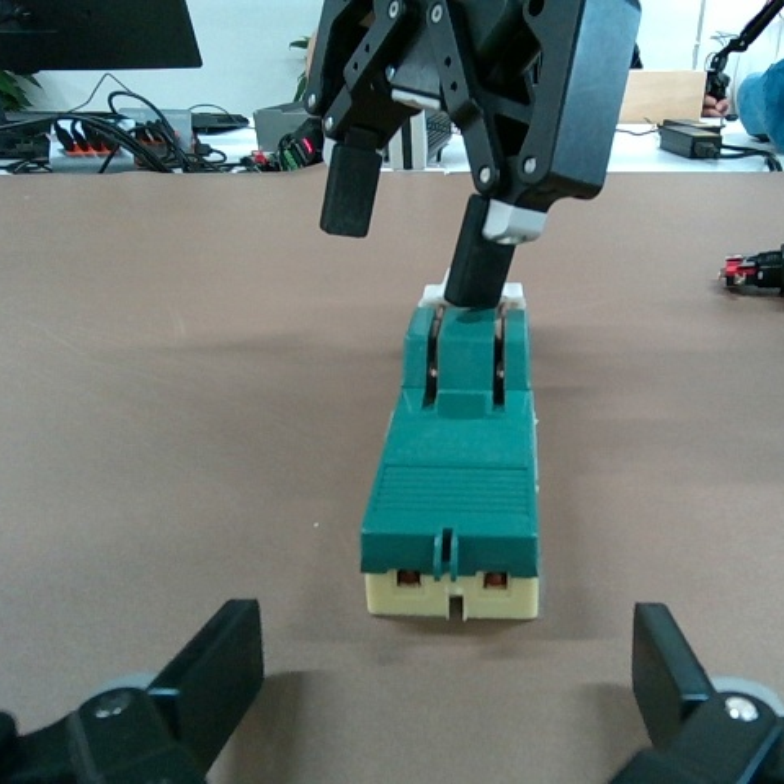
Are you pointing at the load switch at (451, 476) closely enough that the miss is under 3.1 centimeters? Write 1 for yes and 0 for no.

0

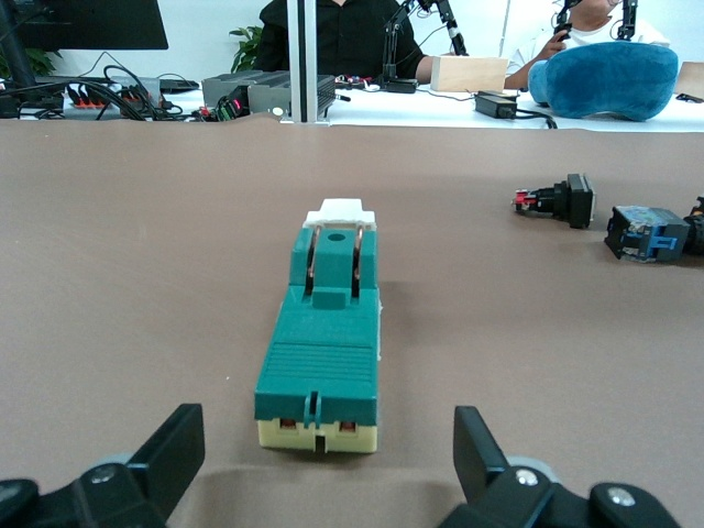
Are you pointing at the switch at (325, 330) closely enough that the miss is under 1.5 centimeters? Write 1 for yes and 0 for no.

0

